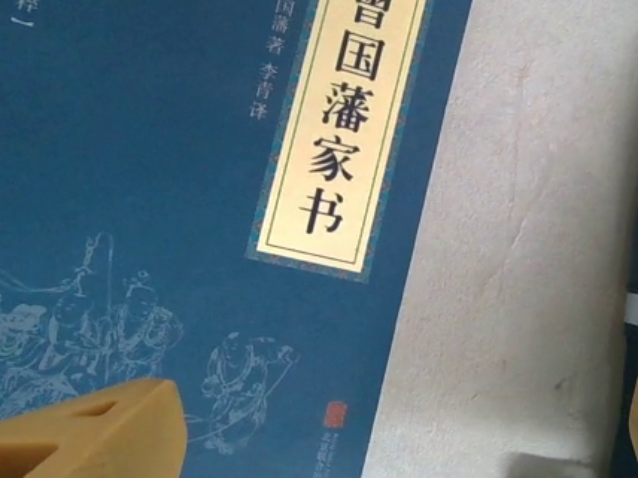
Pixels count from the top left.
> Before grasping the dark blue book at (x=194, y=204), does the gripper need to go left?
yes
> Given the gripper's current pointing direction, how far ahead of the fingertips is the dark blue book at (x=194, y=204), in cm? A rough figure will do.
7 cm
